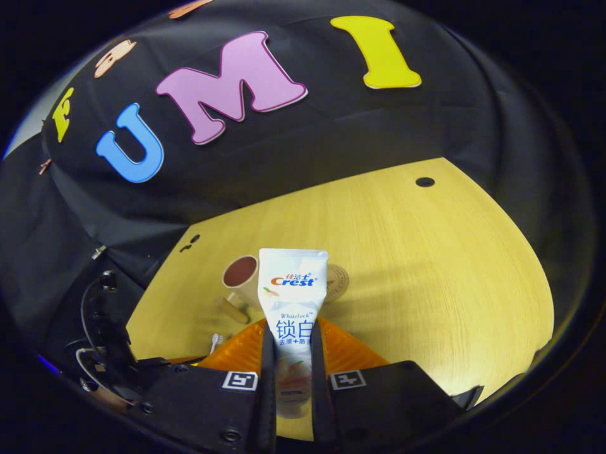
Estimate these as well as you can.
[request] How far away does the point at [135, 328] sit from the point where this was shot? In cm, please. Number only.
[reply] 41.9
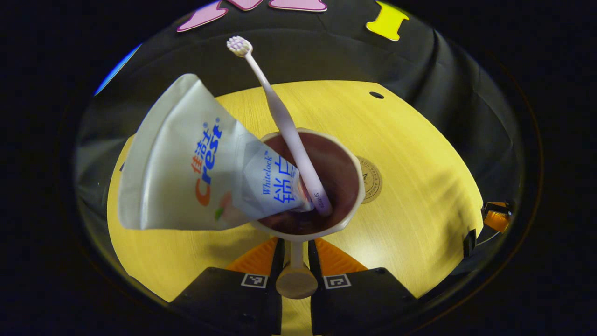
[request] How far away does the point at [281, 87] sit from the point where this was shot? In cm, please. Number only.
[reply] 38.3
